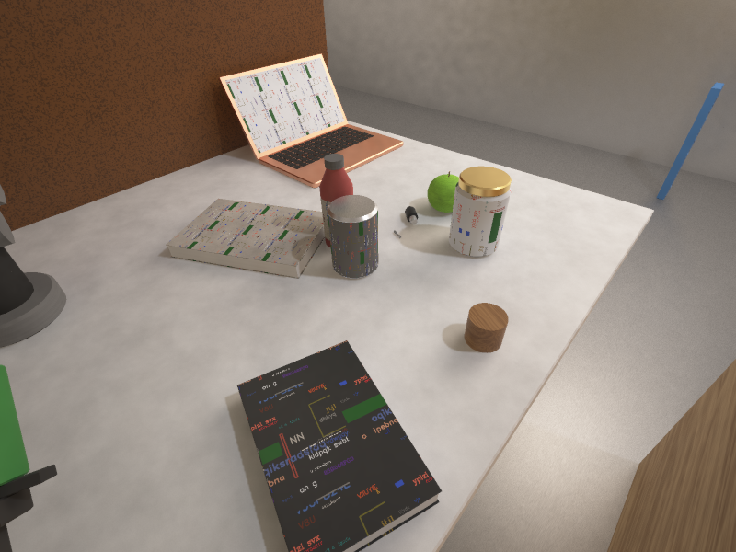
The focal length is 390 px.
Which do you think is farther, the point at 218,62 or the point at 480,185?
the point at 218,62

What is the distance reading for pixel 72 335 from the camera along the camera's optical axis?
1.759 ft

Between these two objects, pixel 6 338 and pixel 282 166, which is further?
pixel 282 166

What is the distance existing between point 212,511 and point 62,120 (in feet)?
2.478

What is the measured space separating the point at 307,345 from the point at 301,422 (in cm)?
12.6

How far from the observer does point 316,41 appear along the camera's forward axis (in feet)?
3.504

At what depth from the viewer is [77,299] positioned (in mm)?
592

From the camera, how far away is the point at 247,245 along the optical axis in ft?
2.116

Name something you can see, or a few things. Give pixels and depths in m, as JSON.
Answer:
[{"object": "can", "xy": [353, 235], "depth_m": 0.557}, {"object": "book", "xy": [251, 237], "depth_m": 0.661}, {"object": "laptop", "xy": [299, 120], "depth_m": 1.013}, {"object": "cylinder", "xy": [486, 327], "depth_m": 0.474}]

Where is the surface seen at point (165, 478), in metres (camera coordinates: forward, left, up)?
(0.388, 0.200, -0.200)

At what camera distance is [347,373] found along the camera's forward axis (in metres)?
0.447

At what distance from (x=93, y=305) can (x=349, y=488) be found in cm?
47.3

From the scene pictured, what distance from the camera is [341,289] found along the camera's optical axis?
596 mm

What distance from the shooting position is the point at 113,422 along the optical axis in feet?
1.428

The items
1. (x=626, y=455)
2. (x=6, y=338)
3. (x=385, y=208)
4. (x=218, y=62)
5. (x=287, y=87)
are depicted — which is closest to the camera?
(x=6, y=338)

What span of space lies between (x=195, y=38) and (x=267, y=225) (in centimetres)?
48.6

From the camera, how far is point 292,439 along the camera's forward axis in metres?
0.389

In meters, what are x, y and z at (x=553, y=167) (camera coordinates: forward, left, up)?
(2.514, -1.185, 0.691)
